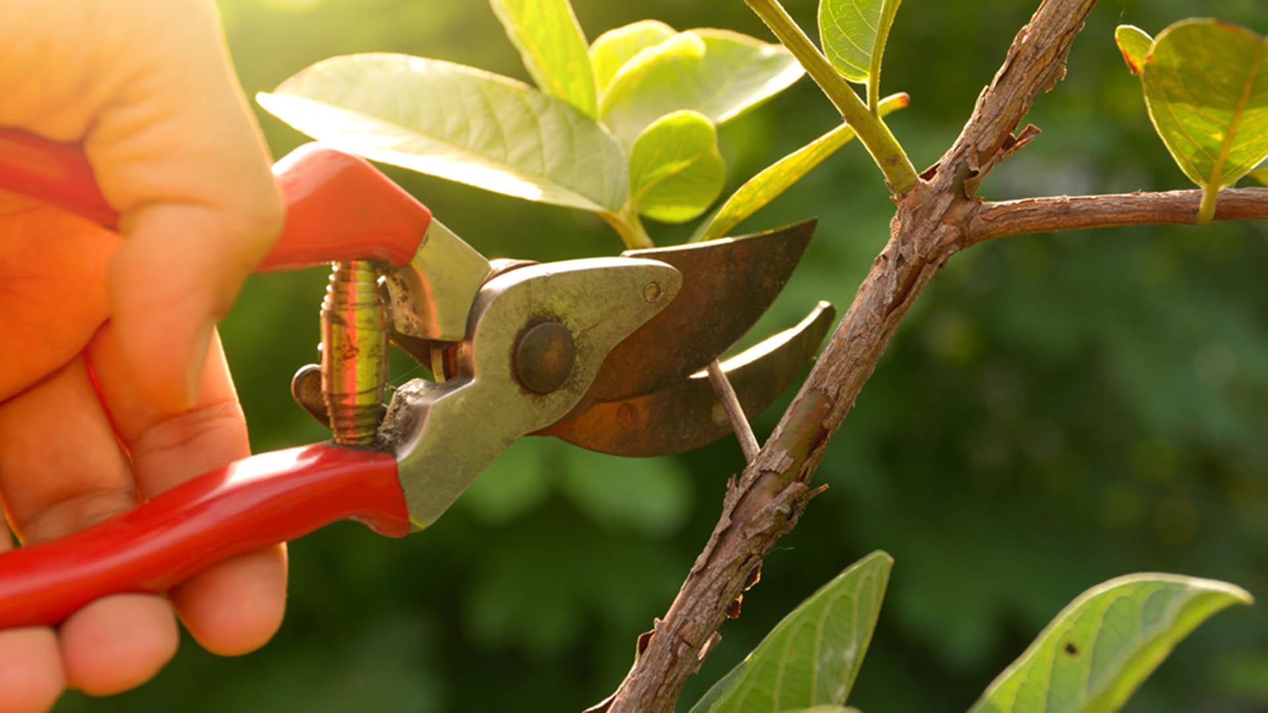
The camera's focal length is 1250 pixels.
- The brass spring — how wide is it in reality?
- 0.011 m
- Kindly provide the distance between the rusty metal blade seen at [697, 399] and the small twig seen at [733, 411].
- 0.014 m
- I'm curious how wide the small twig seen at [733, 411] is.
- 0.003 m
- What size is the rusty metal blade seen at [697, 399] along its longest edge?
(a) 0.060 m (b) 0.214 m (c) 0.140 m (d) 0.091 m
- a
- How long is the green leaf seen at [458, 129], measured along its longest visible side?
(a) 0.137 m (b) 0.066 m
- b
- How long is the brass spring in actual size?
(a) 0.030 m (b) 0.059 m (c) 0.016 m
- a
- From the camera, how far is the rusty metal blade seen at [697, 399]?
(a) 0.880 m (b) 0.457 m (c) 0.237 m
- c
